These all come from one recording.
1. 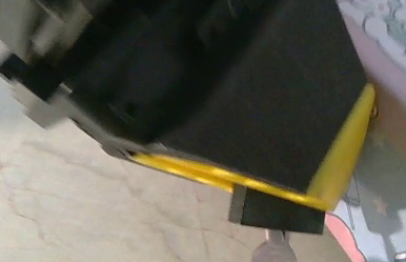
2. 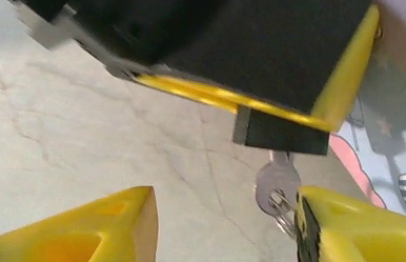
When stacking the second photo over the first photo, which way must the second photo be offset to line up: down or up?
down
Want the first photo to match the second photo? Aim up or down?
down
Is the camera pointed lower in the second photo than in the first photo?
yes
